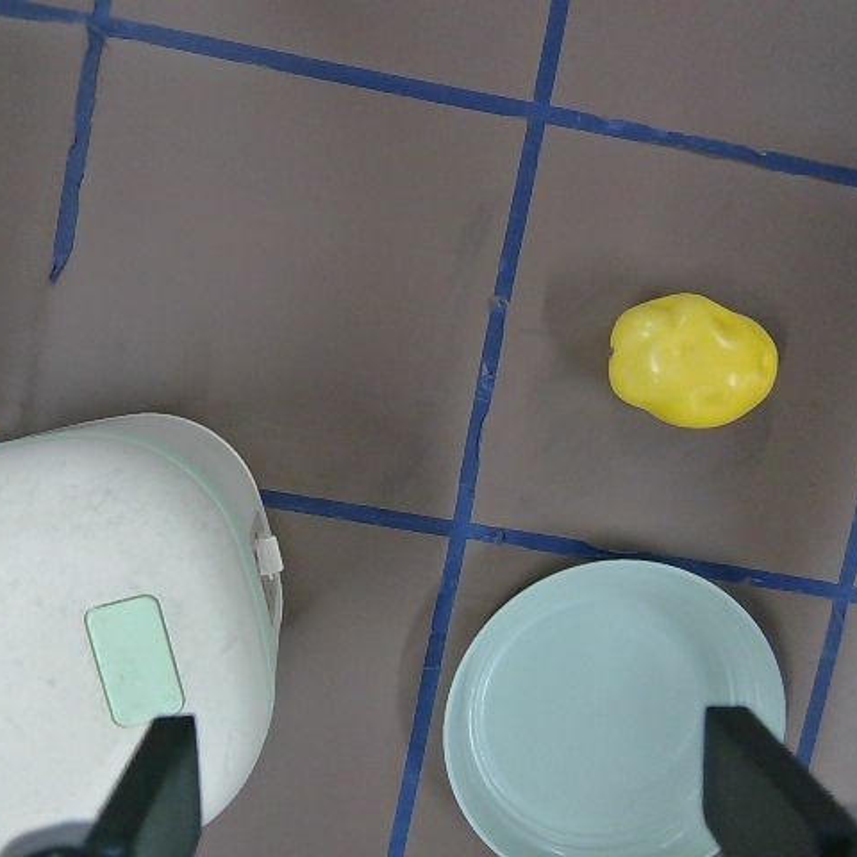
**Question:** What's the approach distance from the fingertips to the green plate near column 584, row 688?
**Answer:** approx. 31.9 centimetres

**Question:** Work out how far left or right the green plate near column 584, row 688 is from the claw.
**Answer:** 10.5 centimetres to the right

